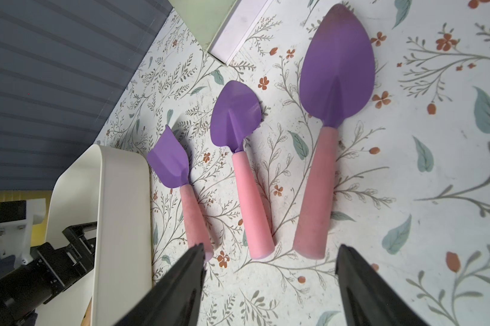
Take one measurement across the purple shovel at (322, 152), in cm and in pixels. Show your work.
True size ≈ 20.3 cm
Edge pixels: (302, 255), (350, 12)
Apparent size = √((350 - 302)² + (255 - 12)²) = 248 px
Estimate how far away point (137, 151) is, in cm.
41.0
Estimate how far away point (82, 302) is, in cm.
39.5
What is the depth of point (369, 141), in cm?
17.7
